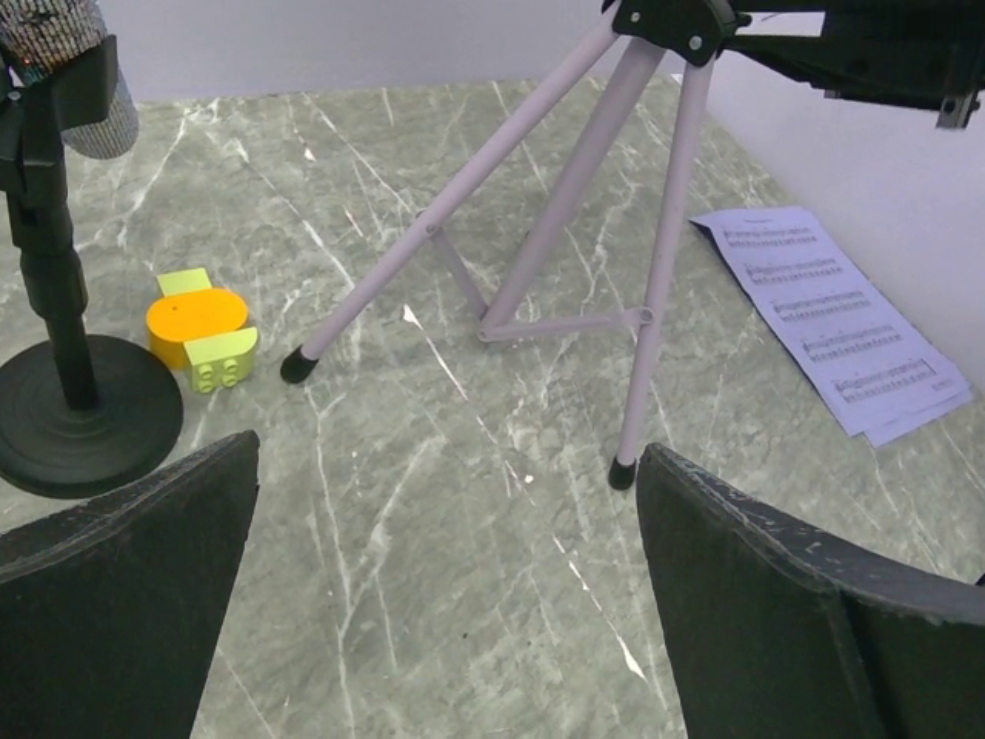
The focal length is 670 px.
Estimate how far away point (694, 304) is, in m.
0.67
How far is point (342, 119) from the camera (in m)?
0.66
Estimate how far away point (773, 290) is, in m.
0.73
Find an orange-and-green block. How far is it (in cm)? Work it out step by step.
Location: (203, 337)
Opposite edges: (161, 294), (250, 373)
Span in pixels = √((250 - 161)² + (373 - 294)²) = 119 px
Physical span ≈ 7.6 cm
Distance from the camera = focal length × physical span / span in pixels = 670 × 7.6 / 119 = 42.8 cm
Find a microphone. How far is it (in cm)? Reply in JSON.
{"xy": [45, 31], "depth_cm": 23.0}
